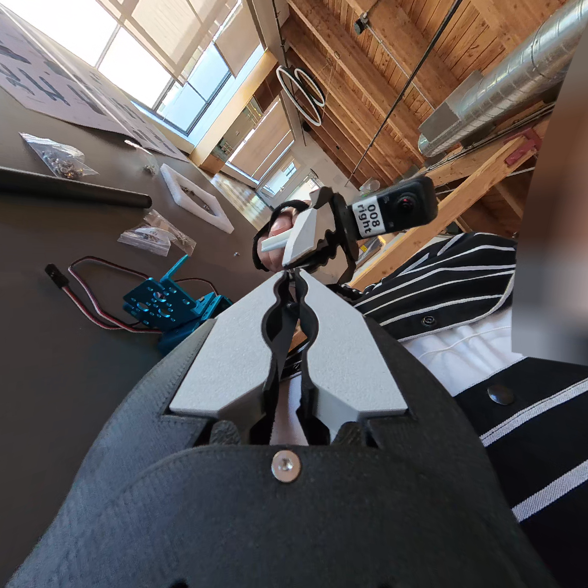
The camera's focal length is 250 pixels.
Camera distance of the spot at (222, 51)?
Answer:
4.464 metres.
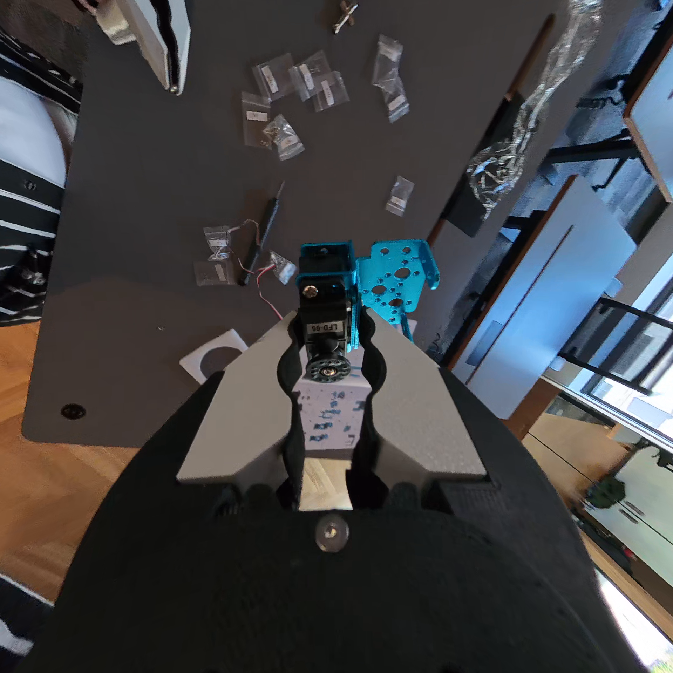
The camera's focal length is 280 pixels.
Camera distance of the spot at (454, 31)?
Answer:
0.463 metres.
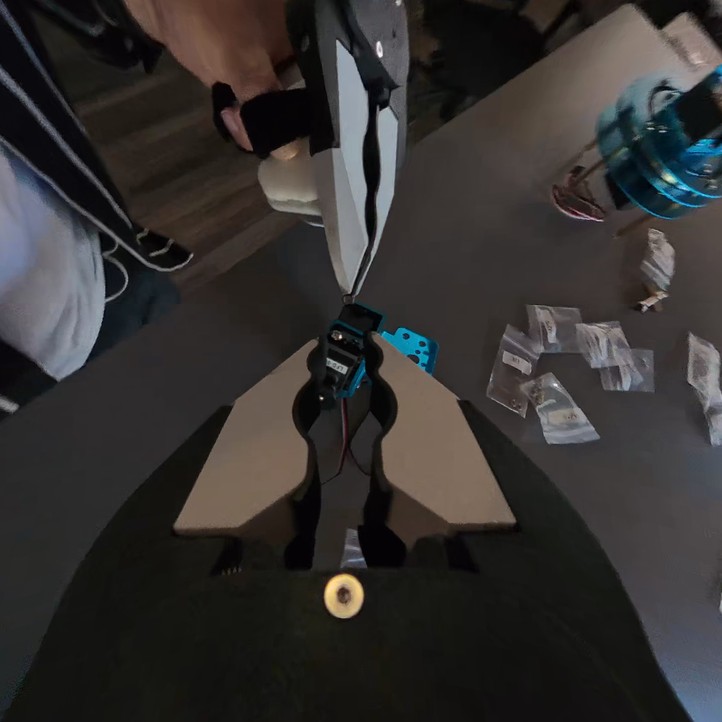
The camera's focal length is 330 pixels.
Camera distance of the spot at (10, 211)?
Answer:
0.209 metres.
